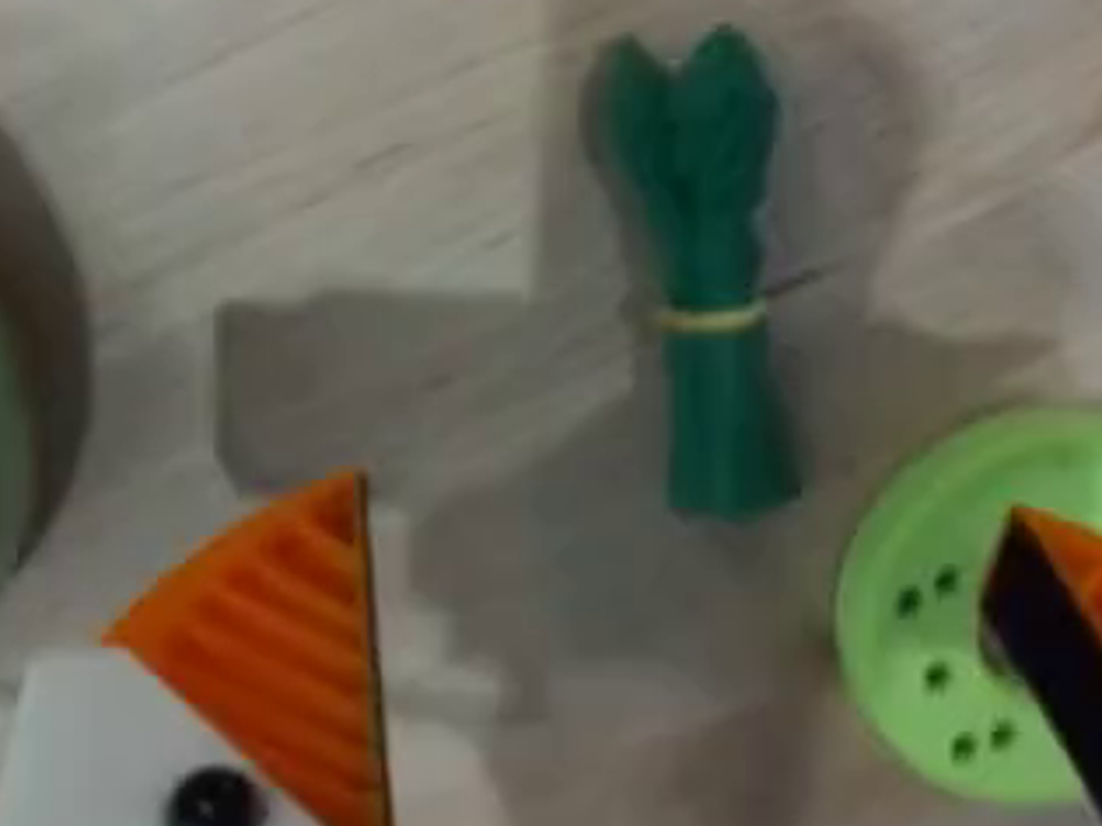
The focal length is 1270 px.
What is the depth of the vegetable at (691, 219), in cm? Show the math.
Real size ≈ 9.1 cm
Edges: (682, 60), (708, 514)
Size in the image = √((708 - 682)² + (514 - 60)²) = 455 px
Distance from the camera = focal length × real size / size in the image = 1270 × 9.1 / 455 = 25.4 cm
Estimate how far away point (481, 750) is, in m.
0.306
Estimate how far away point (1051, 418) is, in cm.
26.9
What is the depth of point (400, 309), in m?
0.276
